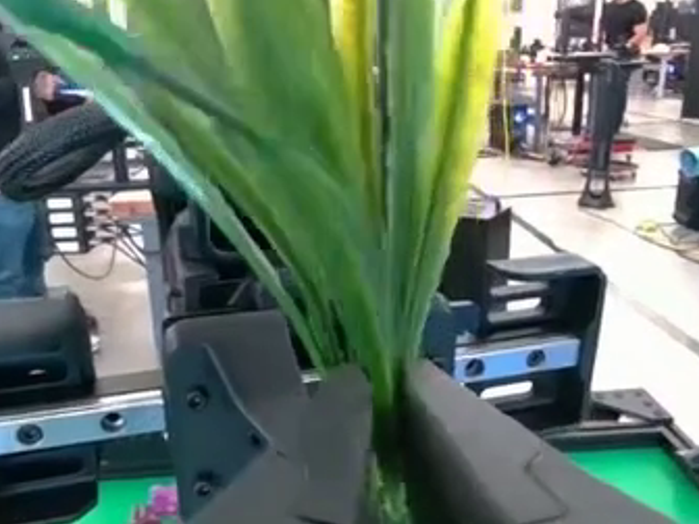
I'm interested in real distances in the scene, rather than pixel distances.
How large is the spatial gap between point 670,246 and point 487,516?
4.100 m

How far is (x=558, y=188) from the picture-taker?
514.0 cm

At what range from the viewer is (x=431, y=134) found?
4.06 inches

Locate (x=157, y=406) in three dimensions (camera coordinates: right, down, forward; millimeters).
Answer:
(-49, 36, 166)

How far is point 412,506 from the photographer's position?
3.81 inches

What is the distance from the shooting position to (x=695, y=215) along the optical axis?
12.747ft

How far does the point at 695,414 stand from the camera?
2215mm

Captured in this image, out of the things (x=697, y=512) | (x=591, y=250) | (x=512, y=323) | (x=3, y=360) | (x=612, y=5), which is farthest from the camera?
(x=612, y=5)

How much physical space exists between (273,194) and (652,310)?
3.178 meters

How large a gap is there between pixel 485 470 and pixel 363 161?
0.171 ft

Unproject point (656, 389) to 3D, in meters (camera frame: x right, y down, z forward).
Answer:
(1.047, 0.439, 2.360)

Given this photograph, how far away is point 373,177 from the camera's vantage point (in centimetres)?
10.5

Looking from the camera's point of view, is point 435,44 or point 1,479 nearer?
point 435,44

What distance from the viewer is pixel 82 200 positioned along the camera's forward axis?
1.920 meters

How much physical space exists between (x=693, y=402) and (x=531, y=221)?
7.292 ft

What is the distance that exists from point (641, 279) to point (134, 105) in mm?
3573

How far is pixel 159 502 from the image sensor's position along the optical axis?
0.499m

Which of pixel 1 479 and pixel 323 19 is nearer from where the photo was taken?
pixel 323 19

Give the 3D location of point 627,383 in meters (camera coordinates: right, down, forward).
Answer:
(0.969, 0.427, 2.411)

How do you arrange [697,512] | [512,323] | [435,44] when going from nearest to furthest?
[435,44], [512,323], [697,512]

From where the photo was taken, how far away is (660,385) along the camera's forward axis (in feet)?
7.845

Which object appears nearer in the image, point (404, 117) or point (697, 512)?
point (404, 117)
